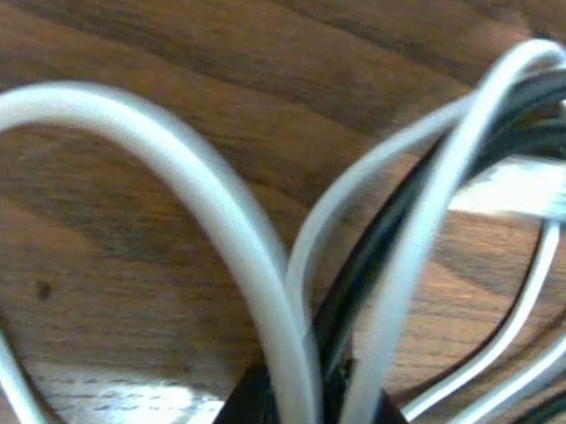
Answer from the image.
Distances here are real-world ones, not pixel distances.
The estimated distance from pixel (192, 101) to pixel (278, 32) is 16 mm.
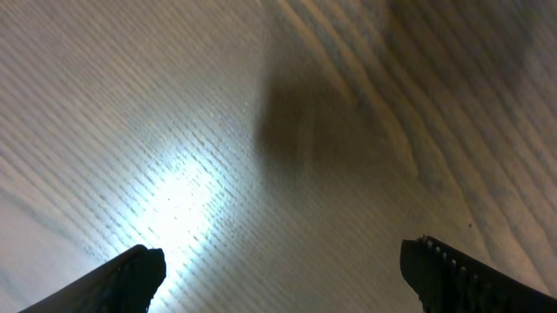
The estimated distance from pixel (6, 234) to pixel (375, 286) is 243 mm.
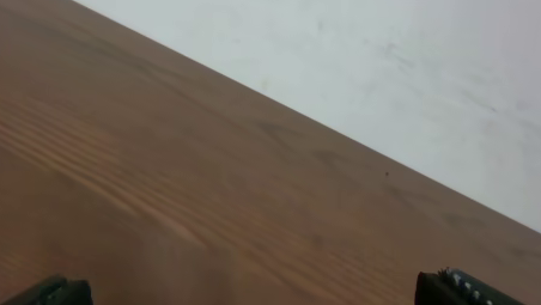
The estimated distance from pixel (125, 13) to pixel (498, 165) is 624 mm.
